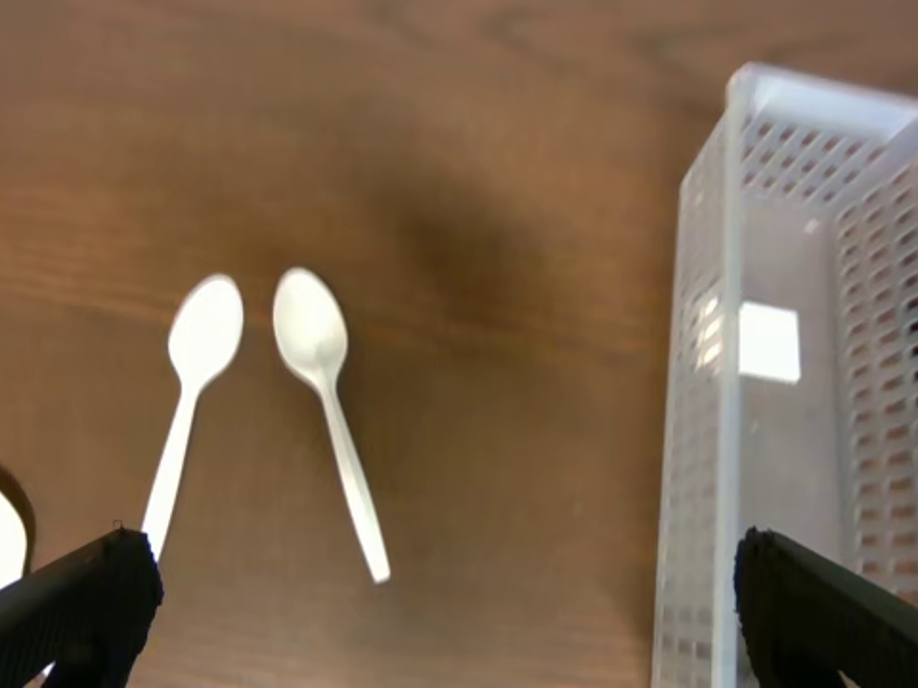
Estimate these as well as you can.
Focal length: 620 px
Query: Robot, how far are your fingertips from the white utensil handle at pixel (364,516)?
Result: 9.3 in.
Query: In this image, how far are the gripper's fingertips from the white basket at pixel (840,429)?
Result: 14.0 in.
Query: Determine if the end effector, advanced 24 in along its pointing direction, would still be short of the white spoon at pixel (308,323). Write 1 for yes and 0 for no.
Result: 0
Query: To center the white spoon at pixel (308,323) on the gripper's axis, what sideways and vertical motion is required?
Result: Left: 2.9 in, down: 2.8 in.
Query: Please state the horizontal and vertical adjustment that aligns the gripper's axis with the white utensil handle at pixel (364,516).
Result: Left: 1.5 in, down: 5.9 in.
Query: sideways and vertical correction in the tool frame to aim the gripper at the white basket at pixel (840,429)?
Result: Right: 9.3 in, down: 5.2 in.
